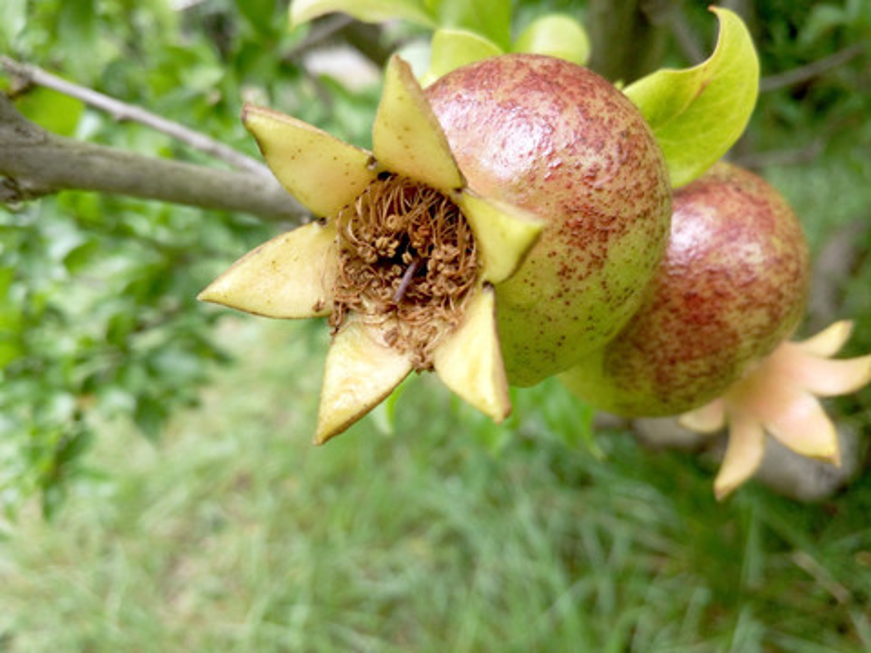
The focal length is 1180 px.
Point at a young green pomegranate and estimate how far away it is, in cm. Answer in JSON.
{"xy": [461, 233], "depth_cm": 16.6}
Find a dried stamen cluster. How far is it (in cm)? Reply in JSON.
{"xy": [405, 263], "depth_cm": 17.9}
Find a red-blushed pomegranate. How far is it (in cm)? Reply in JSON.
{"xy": [568, 189], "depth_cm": 16.2}
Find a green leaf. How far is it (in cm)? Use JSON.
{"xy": [703, 102], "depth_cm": 19.1}
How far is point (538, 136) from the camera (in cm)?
16.3
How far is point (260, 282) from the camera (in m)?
0.169
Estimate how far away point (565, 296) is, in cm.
16.2
